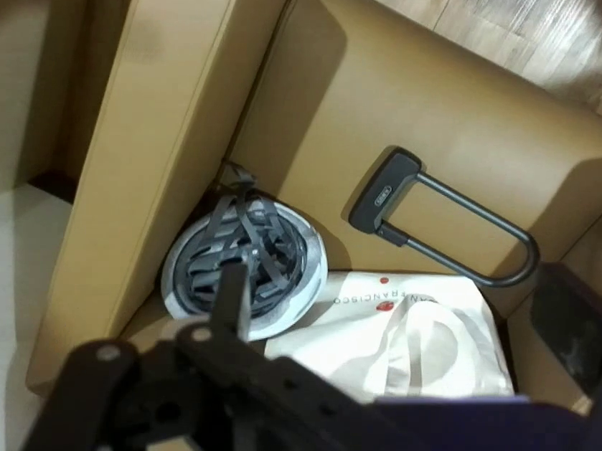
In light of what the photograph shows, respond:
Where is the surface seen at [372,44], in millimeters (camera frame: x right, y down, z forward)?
(101, -255, 747)

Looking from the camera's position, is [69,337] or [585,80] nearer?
[69,337]

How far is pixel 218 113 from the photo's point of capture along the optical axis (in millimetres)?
681

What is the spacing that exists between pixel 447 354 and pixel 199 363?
2.348 feet

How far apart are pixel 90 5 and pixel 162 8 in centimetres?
86.9

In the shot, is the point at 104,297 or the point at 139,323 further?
the point at 139,323

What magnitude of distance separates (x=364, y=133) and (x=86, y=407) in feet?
2.38

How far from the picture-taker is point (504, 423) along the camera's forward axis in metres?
0.09

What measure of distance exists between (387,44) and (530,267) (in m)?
0.40

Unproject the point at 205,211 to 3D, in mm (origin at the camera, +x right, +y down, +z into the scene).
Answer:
(-156, -23, 859)

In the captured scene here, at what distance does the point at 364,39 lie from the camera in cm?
74.7

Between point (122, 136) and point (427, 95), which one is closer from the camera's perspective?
point (122, 136)

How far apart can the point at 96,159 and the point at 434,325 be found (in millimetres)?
526

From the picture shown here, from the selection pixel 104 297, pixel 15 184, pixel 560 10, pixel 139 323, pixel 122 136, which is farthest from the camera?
pixel 15 184

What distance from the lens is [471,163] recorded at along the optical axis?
77.3cm

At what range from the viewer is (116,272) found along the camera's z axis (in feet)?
2.23

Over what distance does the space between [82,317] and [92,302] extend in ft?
0.11

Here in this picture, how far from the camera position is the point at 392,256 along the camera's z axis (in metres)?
0.85

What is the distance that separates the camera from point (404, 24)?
785 millimetres

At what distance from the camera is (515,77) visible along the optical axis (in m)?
0.82

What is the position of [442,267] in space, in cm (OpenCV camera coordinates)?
(22.6, 6.8, 84.4)

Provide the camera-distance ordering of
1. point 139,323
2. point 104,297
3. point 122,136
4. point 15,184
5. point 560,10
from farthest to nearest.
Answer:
point 15,184 → point 560,10 → point 139,323 → point 104,297 → point 122,136

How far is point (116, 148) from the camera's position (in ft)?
2.00
